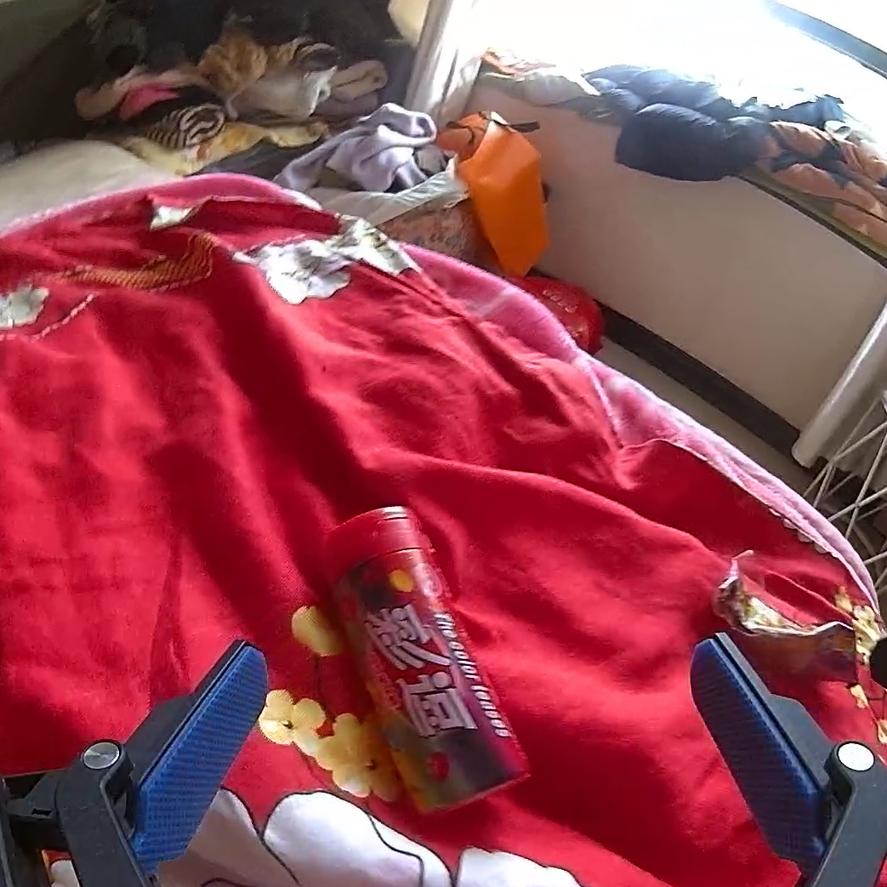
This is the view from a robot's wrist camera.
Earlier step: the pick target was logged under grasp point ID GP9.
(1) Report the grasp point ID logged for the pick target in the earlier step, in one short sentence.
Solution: The logged grasp point ID was GP9.
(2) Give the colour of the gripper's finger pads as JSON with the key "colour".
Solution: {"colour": "blue"}
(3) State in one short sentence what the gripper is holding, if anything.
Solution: The gripper is open and not holding anything.
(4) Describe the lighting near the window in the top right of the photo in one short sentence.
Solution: The window area is very bright and overexposed.
(5) Edge to edge, how wide is the red candy tube near x=427, y=662?
Solution: Around 0.03 metres, I'd say.
